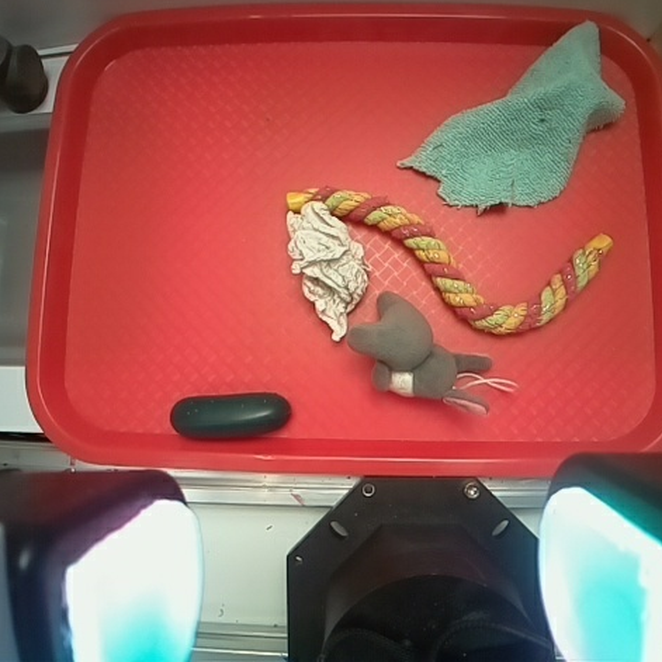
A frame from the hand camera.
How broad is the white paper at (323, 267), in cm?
about 3.9 centimetres
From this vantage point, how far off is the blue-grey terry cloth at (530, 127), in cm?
about 27.7 centimetres
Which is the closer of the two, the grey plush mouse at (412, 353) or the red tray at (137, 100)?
the grey plush mouse
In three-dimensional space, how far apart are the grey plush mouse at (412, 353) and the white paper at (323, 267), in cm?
about 6.8 centimetres
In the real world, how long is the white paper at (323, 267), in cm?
about 6.3 centimetres
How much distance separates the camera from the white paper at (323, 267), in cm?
about 25.7 centimetres
